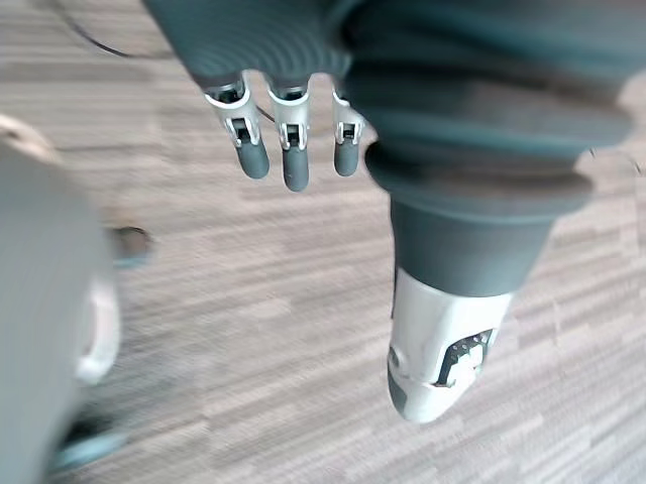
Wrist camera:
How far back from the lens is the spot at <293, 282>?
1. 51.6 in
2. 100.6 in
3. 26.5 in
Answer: 3.
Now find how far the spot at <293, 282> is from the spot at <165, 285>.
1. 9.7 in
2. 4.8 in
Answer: 1.
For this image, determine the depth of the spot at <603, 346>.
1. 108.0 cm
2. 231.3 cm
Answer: 1.
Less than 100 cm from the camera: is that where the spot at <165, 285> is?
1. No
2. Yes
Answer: 2.
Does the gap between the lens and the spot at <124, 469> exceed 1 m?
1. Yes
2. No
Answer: 2.
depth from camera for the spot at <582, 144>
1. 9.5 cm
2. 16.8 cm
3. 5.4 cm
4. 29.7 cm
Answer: 3.
